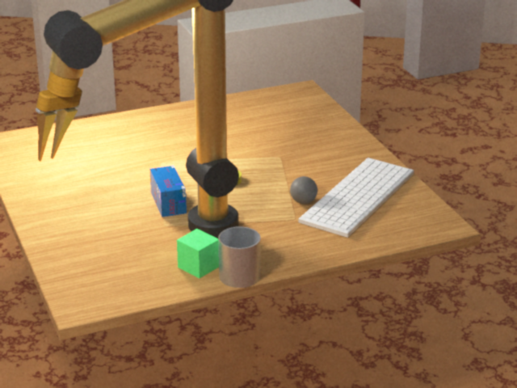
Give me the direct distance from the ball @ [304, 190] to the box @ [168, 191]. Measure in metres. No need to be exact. 0.3
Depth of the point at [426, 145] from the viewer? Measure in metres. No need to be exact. 4.5
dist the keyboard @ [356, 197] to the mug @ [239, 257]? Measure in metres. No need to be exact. 0.5
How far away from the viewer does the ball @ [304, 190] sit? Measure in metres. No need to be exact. 2.8
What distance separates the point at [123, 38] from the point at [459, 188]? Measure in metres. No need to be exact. 1.9
